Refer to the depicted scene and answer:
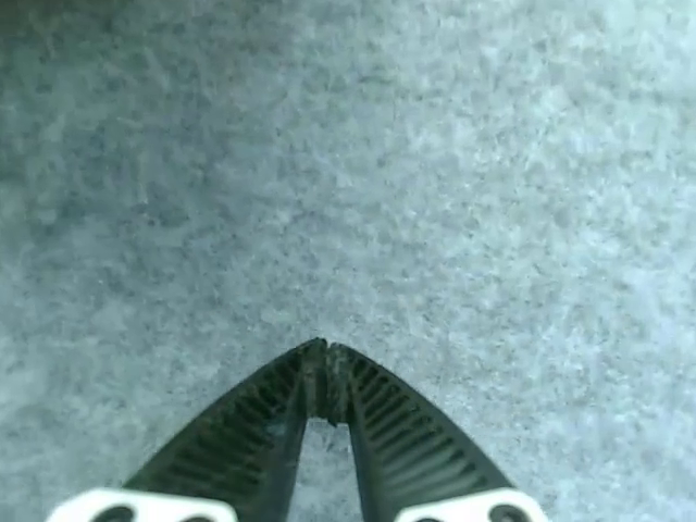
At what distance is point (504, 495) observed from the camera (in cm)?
7.7

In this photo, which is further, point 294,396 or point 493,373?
point 493,373

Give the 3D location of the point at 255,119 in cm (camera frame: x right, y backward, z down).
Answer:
(-2.9, -13.4, -3.9)

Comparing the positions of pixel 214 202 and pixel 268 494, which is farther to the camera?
pixel 214 202

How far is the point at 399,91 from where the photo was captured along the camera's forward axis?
0.452ft

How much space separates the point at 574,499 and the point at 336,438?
2.78 inches

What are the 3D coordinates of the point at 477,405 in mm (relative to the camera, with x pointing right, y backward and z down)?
(33, -139, 40)

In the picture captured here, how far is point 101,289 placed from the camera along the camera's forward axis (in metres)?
0.130

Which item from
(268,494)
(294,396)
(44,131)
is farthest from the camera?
(44,131)

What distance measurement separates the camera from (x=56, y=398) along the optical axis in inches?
5.06

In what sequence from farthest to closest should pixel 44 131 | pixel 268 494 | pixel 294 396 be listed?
pixel 44 131 → pixel 294 396 → pixel 268 494

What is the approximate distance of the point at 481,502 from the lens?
0.244 ft

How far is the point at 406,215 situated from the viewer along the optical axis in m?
0.137

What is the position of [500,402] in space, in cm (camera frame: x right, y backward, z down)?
(4.0, -13.9, 4.0)

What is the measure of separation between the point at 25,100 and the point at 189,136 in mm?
44

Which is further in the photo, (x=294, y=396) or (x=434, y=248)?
(x=434, y=248)

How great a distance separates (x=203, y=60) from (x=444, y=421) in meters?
0.111

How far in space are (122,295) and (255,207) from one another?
4.2cm

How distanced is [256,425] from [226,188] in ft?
0.221

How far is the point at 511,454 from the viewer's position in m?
0.139

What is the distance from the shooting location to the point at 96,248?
0.130 meters

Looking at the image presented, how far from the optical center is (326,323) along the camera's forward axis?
0.135 m

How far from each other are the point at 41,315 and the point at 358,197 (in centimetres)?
8.9
